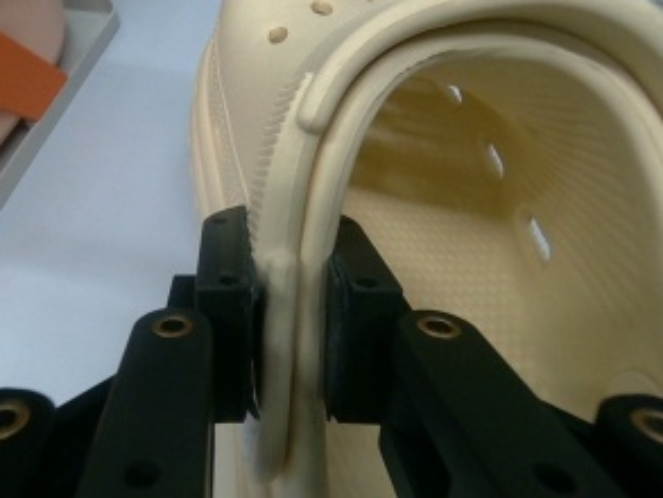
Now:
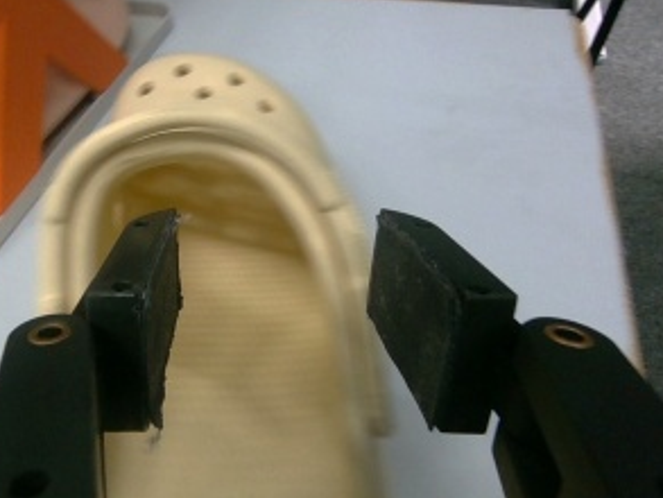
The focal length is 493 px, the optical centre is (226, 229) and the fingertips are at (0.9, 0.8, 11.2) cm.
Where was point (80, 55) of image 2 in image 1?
[2, 79]
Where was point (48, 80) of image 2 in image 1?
out of view
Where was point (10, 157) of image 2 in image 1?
out of view
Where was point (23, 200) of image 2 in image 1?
out of view
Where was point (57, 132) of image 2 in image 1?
out of view
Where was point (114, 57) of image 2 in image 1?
[50, 73]
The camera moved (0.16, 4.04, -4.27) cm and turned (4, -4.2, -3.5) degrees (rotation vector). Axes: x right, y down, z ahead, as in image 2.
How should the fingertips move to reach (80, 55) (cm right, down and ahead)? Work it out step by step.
In image 1: (2, 79)
Lens distortion: small
With the camera's turn undone = (2, 79) rotated by (-4, 4.2, 3.5) degrees = (56, 108)
Parallax in y = 108 - 55 = 53 px
Pixels from centre = 108 - 229 = -121 px
Depth = (focal length * move down - pixels from centre * move ahead) / parallax = (493 * 4.04 - (-121) * (-4.27)) / 53 = (1991.72 - 516.67) / 53 = 1475.05 / 53 = 27.8 cm
Right of the camera ~ -8.3 cm
Down from the camera ~ -9.9 cm
From the fingertips = (right, down, depth) - fingertips = (-8.3, -9.9, 27.8) - (0.9, 0.8, 11.2) = (-9.2, -10.7, 16.6) cm
Between the fingers? no
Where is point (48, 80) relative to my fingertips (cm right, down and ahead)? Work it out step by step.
In image 1: out of view, so can't triangulate
Depth by eye ~ 26.3 cm
Right of the camera = (x - centre x) * depth / focal length = (48 - 226) * 26.3 / 493 = -9.5 cm
Down from the camera = (y - centre y) * depth / focal length = (80 - 229) * 26.3 / 493 = -7.9 cm
From the fingertips = (right, down, depth) - fingertips = (-9.5, -7.9, 26.3) - (0.9, 0.8, 11.2) = (-10.4, -8.7, 15.1) cm
Between the fingers? no
